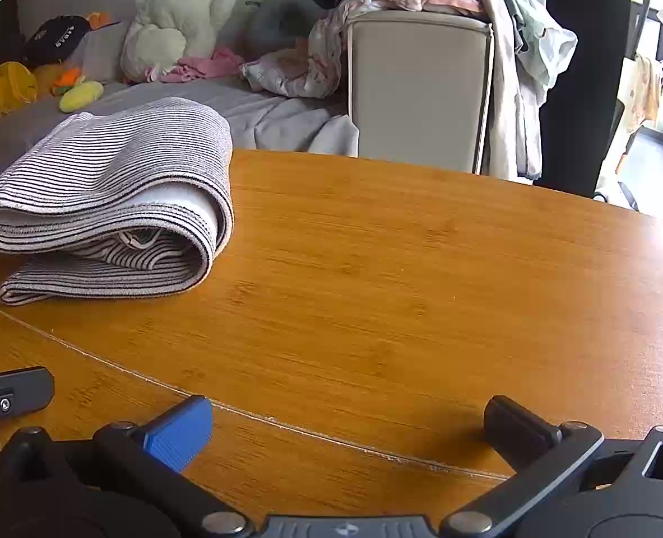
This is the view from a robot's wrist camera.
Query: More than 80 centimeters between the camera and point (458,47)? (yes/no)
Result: No.
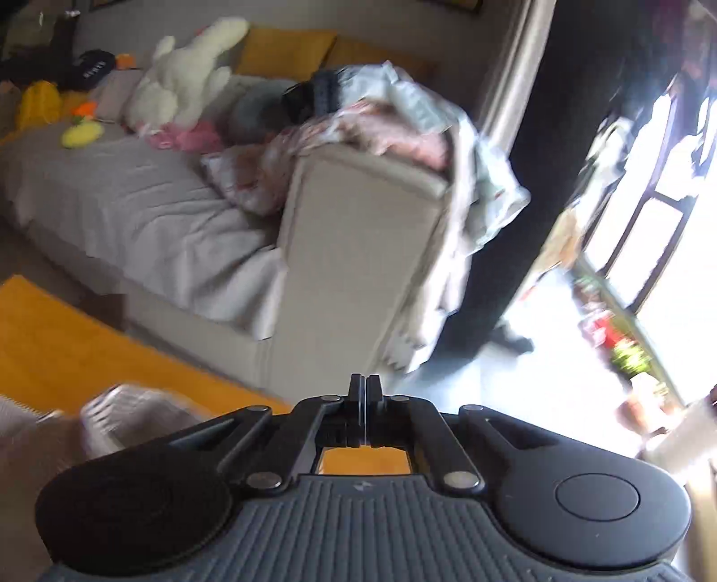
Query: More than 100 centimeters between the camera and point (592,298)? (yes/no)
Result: Yes.
